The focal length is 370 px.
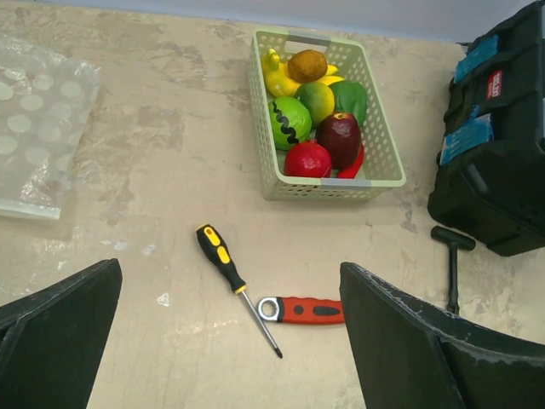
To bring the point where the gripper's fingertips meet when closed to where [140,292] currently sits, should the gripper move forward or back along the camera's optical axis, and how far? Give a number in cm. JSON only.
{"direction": "forward", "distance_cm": 30.6}

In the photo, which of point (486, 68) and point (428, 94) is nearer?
point (486, 68)

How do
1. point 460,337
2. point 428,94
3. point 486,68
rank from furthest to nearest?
point 428,94 > point 486,68 > point 460,337

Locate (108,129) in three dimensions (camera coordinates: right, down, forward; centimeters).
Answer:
(-24.6, -11.2, 53.3)

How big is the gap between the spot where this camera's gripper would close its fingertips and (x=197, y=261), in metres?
0.361

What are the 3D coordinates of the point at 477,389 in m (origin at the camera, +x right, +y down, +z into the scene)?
(0.034, 0.031, 0.063)

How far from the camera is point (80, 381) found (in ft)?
0.353

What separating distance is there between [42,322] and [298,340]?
17.47 inches

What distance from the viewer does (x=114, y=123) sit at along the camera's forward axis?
21.32 inches

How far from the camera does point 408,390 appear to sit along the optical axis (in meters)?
0.088

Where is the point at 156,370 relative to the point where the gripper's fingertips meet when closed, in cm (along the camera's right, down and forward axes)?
(-12.0, 17.0, 27.5)

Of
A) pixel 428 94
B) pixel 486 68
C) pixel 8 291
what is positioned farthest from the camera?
pixel 428 94

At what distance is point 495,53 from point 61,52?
74.3cm

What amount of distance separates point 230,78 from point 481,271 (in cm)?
54.6

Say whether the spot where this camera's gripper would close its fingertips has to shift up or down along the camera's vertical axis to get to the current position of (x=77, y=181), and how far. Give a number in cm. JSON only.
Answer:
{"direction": "up", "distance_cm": 5.6}

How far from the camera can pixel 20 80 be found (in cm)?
52.1

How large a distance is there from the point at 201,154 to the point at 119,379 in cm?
32.7

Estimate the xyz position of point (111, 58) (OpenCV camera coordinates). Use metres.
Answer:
(-0.267, -0.242, 0.590)

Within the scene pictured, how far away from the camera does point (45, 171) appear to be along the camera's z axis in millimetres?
476

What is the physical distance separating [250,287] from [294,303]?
0.062 meters

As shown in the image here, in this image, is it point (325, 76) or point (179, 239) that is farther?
point (325, 76)

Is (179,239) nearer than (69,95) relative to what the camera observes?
Yes

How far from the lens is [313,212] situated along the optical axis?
588 mm

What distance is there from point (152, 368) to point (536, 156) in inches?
21.59

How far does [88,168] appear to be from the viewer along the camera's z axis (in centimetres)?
49.8

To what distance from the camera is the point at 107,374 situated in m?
0.405

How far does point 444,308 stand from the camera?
588 mm
